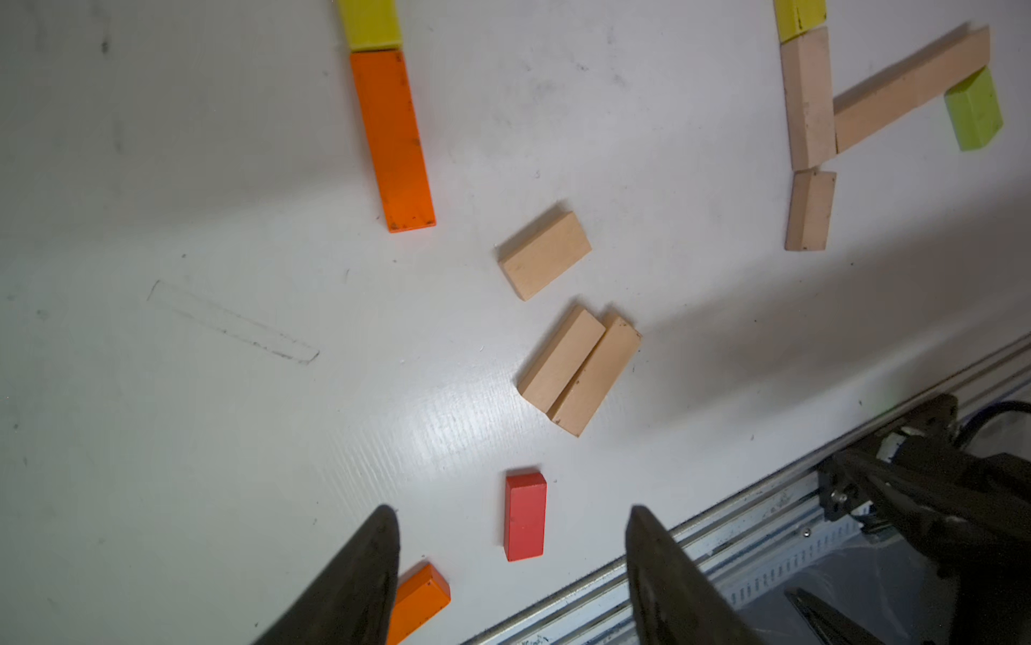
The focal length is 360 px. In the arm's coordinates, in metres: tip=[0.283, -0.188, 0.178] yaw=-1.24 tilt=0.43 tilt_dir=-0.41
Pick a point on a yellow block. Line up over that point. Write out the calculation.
Yellow block: pixel (377, 32)
Going straight down, the gripper lands at: (443, 361)
Error right in the picture ≈ -0.031 m
Error up in the picture ≈ 0.178 m
Picture right, in the arm's axes = (cos(yaw), sin(yaw)) = (cos(-1.24), sin(-1.24)) = (0.325, -0.946)
Picture up, in the arm's axes = (-sin(yaw), cos(yaw)) = (0.946, 0.325)
Move = error right · picture right + error up · picture up = -0.031 · (0.325, -0.946) + 0.178 · (0.946, 0.325) = (0.158, 0.087) m
Goal = tip + move = (0.283, -0.188) + (0.158, 0.087) = (0.441, -0.101) m
Length of the move = √(0.158² + 0.087²) = 0.180 m
Already lined up (within 0.02 m)? 0.180 ≥ 0.02, so no
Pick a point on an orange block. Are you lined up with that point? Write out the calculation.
Orange block: pixel (381, 74)
Going straight down, the gripper lands at: (443, 361)
Error right in the picture ≈ -0.030 m
Error up in the picture ≈ 0.158 m
Picture right, in the arm's axes = (cos(yaw), sin(yaw)) = (cos(-1.24), sin(-1.24)) = (0.325, -0.946)
Picture up, in the arm's axes = (-sin(yaw), cos(yaw)) = (0.946, 0.325)
Move = error right · picture right + error up · picture up = -0.030 · (0.325, -0.946) + 0.158 · (0.946, 0.325) = (0.140, 0.080) m
Goal = tip + move = (0.283, -0.188) + (0.140, 0.080) = (0.423, -0.108) m
Length of the move = √(0.140² + 0.080²) = 0.161 m
Lined up (within 0.02 m)? 0.161 ≥ 0.02, so no
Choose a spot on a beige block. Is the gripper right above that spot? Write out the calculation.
Beige block: pixel (545, 379)
Going straight down, the gripper lands at: (443, 361)
Error right in the picture ≈ 0.070 m
Error up in the picture ≈ -0.015 m
Picture right, in the arm's axes = (cos(yaw), sin(yaw)) = (cos(-1.24), sin(-1.24)) = (0.325, -0.946)
Picture up, in the arm's axes = (-sin(yaw), cos(yaw)) = (0.946, 0.325)
Move = error right · picture right + error up · picture up = 0.070 · (0.325, -0.946) + (-0.015) · (0.946, 0.325) = (0.009, -0.071) m
Goal = tip + move = (0.283, -0.188) + (0.009, -0.071) = (0.292, -0.259) m
Length of the move = √(0.009² + (-0.071)²) = 0.072 m
Lined up (within 0.02 m)? 0.072 ≥ 0.02, so no
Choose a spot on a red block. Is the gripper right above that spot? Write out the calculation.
Red block: pixel (524, 487)
Going straight down, the gripper lands at: (443, 361)
Error right in the picture ≈ 0.056 m
Error up in the picture ≈ -0.093 m
Picture right, in the arm's axes = (cos(yaw), sin(yaw)) = (cos(-1.24), sin(-1.24)) = (0.325, -0.946)
Picture up, in the arm's axes = (-sin(yaw), cos(yaw)) = (0.946, 0.325)
Move = error right · picture right + error up · picture up = 0.056 · (0.325, -0.946) + (-0.093) · (0.946, 0.325) = (-0.070, -0.083) m
Goal = tip + move = (0.283, -0.188) + (-0.070, -0.083) = (0.213, -0.271) m
Length of the move = √((-0.070)² + (-0.083)²) = 0.109 m
Lined up (within 0.02 m)? 0.109 ≥ 0.02, so no
